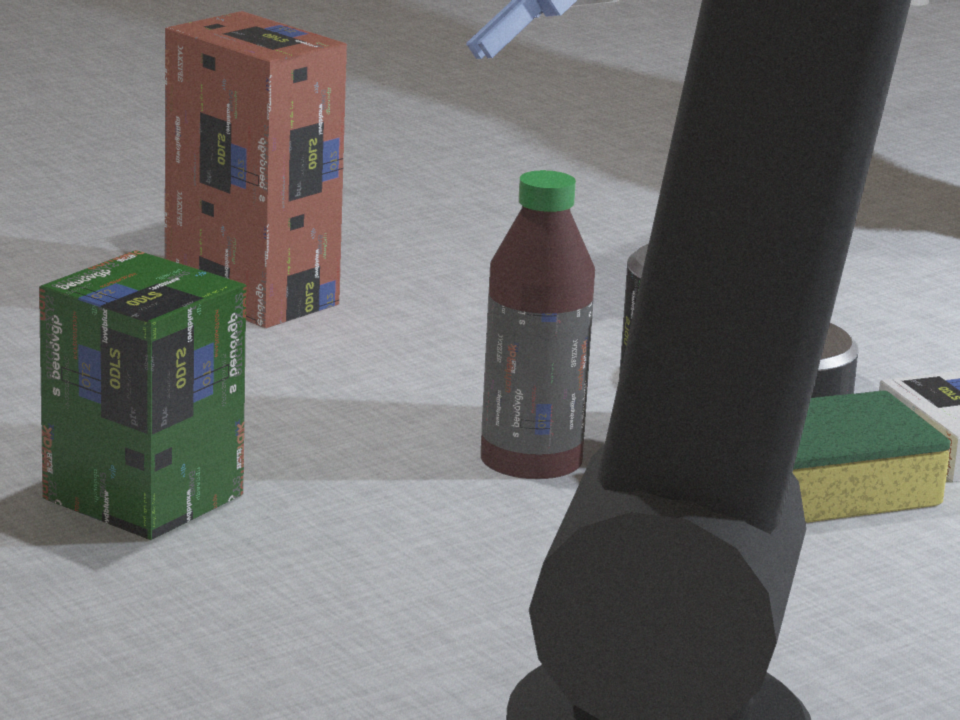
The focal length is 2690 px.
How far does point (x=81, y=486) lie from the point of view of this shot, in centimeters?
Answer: 140 centimeters
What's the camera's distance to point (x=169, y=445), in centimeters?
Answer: 137 centimeters
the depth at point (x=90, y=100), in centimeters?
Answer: 208 centimeters
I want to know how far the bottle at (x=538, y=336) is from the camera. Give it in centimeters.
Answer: 144 centimeters
